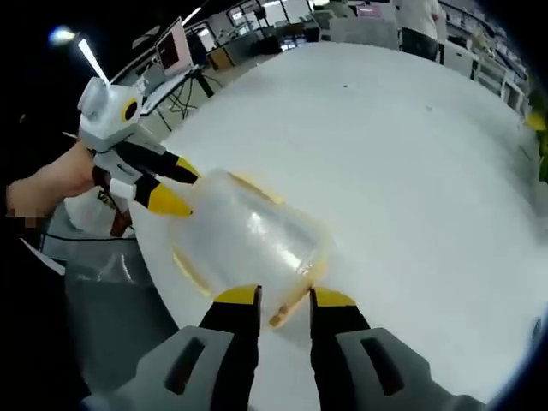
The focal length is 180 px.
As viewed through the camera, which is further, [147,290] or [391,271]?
[147,290]

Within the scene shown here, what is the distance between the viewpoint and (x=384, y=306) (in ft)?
0.500

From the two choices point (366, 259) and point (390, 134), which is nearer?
point (366, 259)

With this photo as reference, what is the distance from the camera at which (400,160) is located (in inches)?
8.92

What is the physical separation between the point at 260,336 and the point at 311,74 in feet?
2.083

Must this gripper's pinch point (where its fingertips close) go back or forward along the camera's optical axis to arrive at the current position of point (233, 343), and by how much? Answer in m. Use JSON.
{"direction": "back", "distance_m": 0.076}

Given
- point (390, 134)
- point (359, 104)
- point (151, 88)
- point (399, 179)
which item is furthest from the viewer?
point (151, 88)

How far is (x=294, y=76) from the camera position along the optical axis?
46.4 centimetres

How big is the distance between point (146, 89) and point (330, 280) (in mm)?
5253

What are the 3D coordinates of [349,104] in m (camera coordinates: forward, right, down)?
(0.319, 0.146, -0.218)

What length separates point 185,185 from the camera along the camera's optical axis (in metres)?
0.339

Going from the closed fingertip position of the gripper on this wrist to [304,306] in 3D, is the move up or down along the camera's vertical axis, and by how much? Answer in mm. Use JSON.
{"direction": "down", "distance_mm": 53}

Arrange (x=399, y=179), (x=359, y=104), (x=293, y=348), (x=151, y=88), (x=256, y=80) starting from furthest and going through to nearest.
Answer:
(x=151, y=88), (x=256, y=80), (x=359, y=104), (x=399, y=179), (x=293, y=348)

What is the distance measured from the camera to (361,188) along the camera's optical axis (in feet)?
0.742

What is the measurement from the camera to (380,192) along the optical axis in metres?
0.215

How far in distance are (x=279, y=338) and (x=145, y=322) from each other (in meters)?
0.251

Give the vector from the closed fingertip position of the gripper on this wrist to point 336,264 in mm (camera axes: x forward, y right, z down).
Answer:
(65, 51, 8)

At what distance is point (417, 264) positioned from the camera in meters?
0.159

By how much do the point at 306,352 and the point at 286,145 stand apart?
1.021 ft

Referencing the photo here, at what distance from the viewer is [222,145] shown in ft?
1.204

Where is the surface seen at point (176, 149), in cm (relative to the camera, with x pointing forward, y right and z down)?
(44.5, -30.0, -17.0)

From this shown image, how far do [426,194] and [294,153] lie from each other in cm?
21.7

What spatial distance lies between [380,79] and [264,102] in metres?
0.336

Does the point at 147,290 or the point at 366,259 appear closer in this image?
the point at 366,259

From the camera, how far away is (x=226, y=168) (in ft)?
1.063

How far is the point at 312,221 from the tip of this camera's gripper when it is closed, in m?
0.108

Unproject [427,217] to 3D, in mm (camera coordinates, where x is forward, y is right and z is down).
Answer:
(178, 189, 13)
